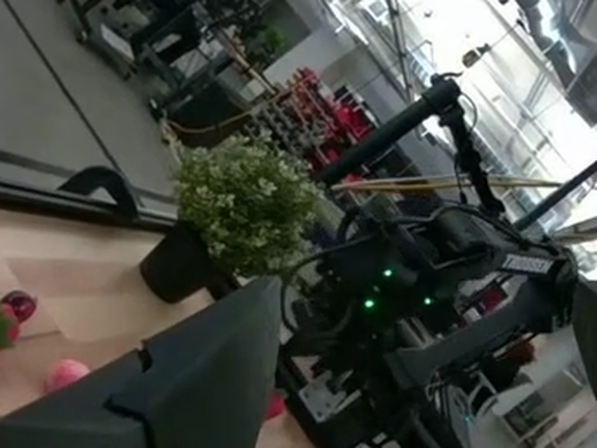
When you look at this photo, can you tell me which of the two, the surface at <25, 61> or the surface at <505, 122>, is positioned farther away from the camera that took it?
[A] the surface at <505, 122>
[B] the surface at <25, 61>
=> [A]
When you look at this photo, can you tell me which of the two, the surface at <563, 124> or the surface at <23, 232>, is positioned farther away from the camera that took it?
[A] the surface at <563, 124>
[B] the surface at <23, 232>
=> [A]
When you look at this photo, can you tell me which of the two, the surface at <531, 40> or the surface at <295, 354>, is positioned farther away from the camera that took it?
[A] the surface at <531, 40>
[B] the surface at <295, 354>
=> [A]
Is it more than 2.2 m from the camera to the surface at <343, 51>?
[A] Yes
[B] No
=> [A]
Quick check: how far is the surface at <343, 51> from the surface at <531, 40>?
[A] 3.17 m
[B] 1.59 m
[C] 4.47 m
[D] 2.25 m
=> [B]
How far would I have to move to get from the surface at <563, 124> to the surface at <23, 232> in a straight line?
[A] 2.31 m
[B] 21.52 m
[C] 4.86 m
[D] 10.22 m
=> [C]
